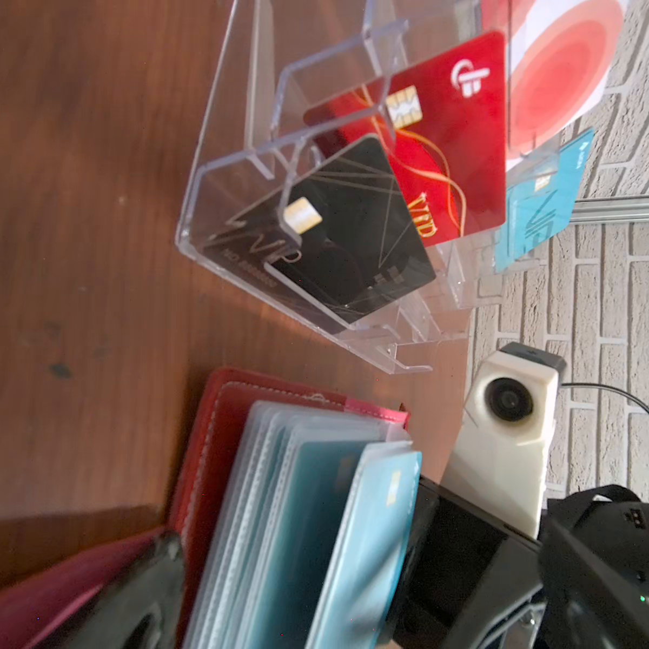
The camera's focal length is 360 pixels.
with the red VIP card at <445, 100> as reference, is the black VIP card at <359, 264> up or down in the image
Down

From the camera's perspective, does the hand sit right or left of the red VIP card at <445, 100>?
Left

